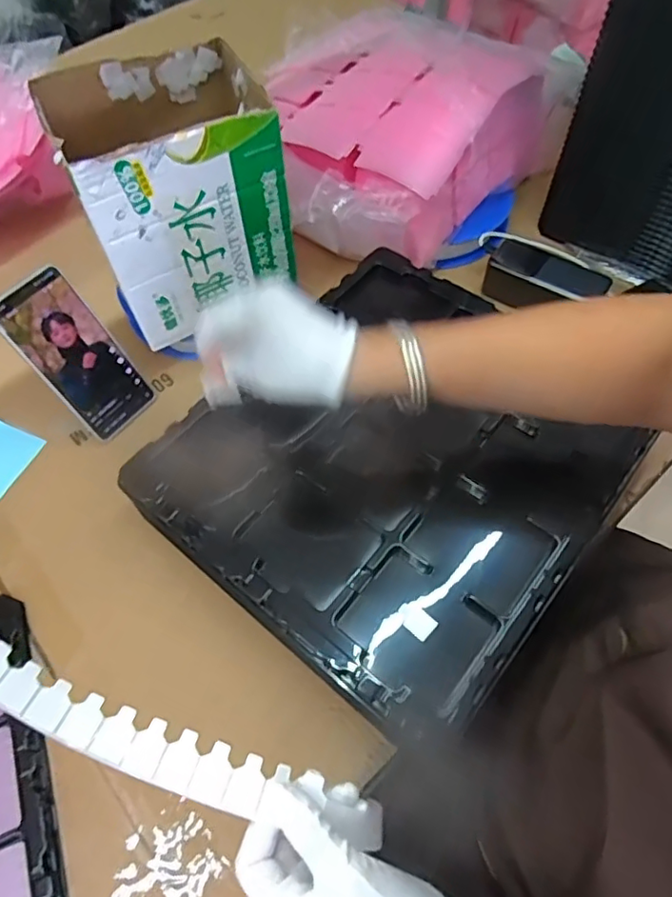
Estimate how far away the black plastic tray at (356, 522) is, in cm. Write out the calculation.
Endpoints: (200, 400), (505, 671)
Physical size ≈ 37.0 cm
Size in the image = √((505 − 200)² + (671 − 400)²) = 408 px
Focal length ≈ 570 px
Distance from the camera = focal length × physical size / size in the image = 570 × 37.0 / 408 = 51.7 cm
